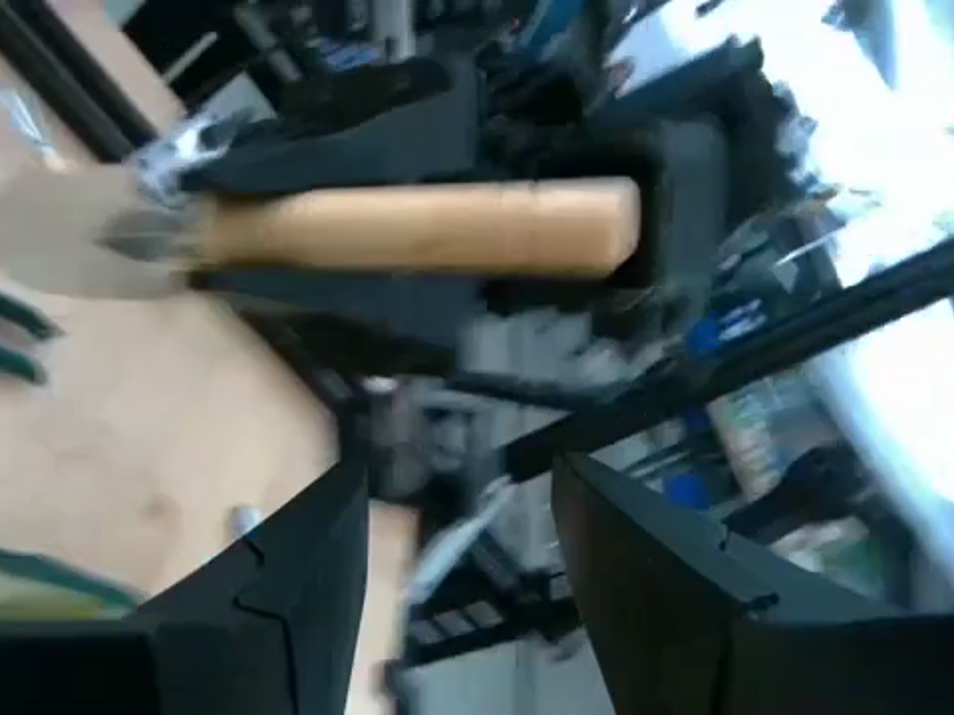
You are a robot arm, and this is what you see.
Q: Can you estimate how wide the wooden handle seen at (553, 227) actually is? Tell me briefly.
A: Best guess: 1.8 centimetres.
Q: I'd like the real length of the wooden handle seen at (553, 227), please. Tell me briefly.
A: Best guess, 9.5 centimetres.
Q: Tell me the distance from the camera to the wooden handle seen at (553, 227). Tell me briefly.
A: That's 13.6 centimetres.
